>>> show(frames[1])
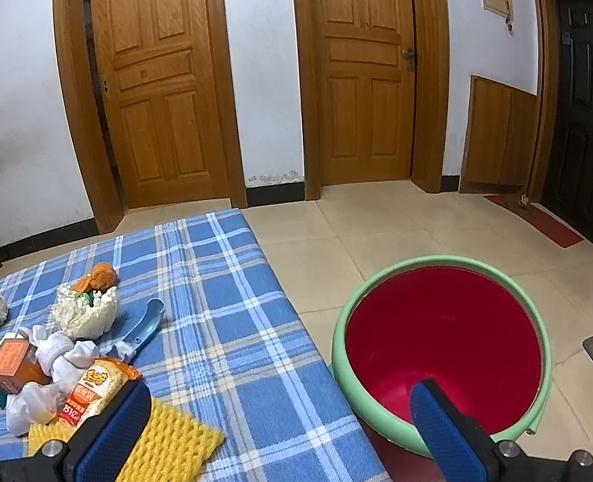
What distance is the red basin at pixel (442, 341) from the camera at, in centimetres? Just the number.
42.0

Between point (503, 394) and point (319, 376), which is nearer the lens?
point (319, 376)

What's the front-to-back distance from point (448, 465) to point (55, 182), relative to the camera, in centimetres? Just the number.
148.2

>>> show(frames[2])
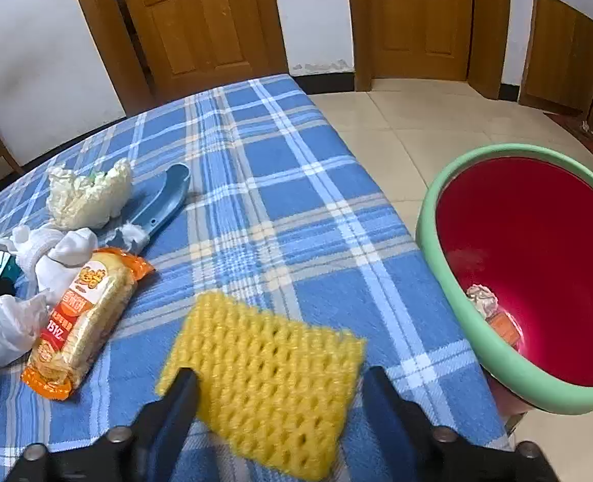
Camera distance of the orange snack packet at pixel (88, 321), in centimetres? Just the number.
13.5

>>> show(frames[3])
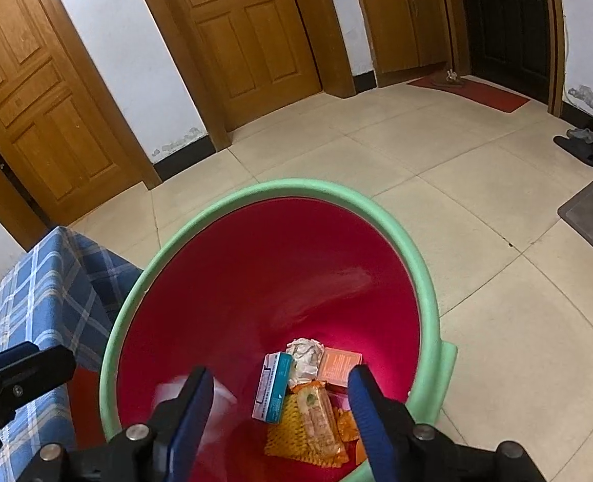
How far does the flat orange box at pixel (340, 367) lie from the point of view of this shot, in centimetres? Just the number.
34.6

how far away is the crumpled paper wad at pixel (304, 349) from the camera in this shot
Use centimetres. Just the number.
37.5

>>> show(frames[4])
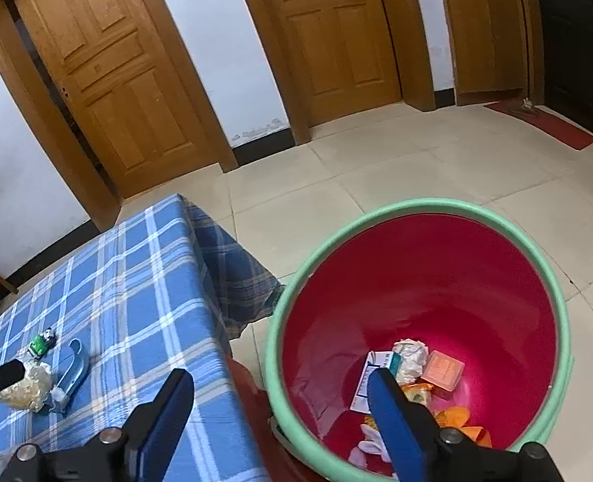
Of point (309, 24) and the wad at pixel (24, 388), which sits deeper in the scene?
point (309, 24)

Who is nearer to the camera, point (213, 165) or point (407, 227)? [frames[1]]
point (407, 227)

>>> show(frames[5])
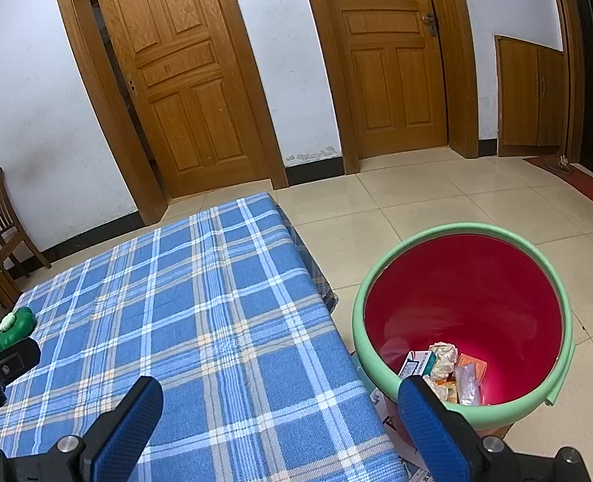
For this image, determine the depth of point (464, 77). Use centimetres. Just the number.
164.0

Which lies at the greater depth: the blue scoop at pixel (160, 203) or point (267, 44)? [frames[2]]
point (267, 44)

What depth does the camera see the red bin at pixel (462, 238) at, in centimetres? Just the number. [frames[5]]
36.3

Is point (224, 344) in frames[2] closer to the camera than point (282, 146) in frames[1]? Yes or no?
yes

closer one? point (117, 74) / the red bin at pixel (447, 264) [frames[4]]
red bin at pixel (447, 264)

